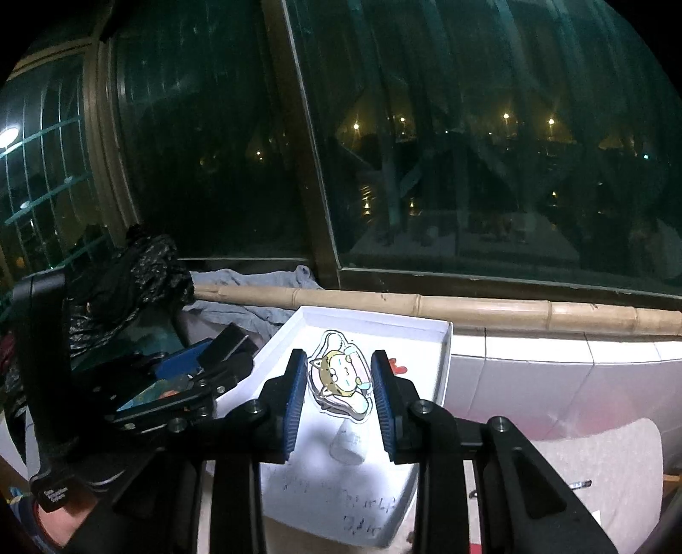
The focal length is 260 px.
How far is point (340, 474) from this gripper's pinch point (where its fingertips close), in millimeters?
187

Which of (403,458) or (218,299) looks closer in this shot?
(403,458)

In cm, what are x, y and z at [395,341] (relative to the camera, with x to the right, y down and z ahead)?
(8.8, 8.1, 39.3)

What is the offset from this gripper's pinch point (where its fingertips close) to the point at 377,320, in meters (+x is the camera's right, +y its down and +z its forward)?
(0.058, 0.013, 0.271)

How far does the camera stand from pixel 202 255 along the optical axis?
0.739 metres

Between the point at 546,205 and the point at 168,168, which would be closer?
the point at 546,205

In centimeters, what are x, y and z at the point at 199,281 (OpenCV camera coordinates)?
(-37.8, -2.0, 64.1)

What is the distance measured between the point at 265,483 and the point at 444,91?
1.824 feet

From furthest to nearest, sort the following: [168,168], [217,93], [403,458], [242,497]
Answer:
[168,168]
[217,93]
[403,458]
[242,497]

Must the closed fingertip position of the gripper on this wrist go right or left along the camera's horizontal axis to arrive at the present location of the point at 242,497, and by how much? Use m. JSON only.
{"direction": "left", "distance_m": 0.023}

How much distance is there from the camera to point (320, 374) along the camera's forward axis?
128 mm

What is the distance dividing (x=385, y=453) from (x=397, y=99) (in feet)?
1.537

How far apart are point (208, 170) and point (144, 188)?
426mm

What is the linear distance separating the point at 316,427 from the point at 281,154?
0.475 meters

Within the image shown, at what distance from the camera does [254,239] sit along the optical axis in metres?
0.612

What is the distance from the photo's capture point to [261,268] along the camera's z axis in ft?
2.086

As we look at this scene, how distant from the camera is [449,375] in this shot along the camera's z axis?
367 millimetres

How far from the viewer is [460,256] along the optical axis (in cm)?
39.5

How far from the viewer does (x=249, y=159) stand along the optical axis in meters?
0.500

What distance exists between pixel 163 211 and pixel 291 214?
54.8cm

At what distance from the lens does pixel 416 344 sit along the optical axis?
377 mm

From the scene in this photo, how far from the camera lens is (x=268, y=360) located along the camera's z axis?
37.7cm

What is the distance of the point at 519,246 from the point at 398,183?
8.74 inches

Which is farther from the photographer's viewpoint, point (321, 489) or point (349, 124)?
point (349, 124)

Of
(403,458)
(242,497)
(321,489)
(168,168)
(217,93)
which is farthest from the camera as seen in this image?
(168,168)

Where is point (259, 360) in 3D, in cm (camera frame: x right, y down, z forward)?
(-11.5, 10.6, 36.1)

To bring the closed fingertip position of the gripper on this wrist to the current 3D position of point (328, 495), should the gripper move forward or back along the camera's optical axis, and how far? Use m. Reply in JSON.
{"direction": "forward", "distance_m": 0.077}
